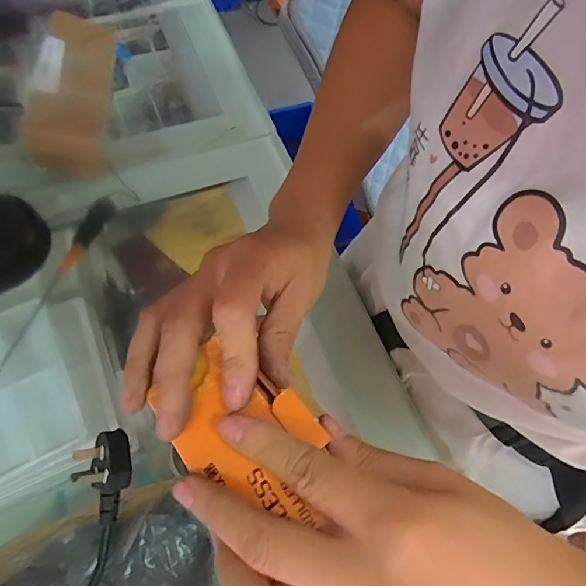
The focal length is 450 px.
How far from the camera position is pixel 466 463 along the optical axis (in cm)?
34.3

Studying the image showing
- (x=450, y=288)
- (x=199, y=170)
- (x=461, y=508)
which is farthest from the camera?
(x=199, y=170)

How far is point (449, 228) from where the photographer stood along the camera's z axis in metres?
0.212

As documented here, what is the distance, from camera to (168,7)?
2.467 ft

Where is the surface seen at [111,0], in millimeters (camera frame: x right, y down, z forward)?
(-317, -513, 781)

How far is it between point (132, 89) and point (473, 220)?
561 millimetres

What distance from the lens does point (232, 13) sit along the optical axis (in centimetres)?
189.0

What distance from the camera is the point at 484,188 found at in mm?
192

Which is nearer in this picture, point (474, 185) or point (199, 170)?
point (474, 185)

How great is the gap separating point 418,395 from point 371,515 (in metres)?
0.214

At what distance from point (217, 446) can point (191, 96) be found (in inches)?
21.01

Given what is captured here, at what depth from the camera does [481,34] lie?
178mm

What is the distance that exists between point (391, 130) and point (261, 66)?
173.0 cm

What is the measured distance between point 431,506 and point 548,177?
130 millimetres

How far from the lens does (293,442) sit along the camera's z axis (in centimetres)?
18.0

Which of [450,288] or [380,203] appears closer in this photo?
[450,288]

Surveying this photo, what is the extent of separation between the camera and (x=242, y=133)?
47.0 centimetres

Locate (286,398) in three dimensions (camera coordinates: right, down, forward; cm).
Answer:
(-0.3, 4.5, 19.5)

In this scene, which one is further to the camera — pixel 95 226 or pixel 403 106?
pixel 95 226

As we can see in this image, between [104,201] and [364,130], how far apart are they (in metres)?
0.234

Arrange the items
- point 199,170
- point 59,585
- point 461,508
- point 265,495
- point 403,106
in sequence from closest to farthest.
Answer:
point 461,508
point 265,495
point 403,106
point 199,170
point 59,585

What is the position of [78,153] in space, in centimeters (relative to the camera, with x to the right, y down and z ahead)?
(-20.5, -13.4, 43.3)

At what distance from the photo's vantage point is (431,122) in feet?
0.677
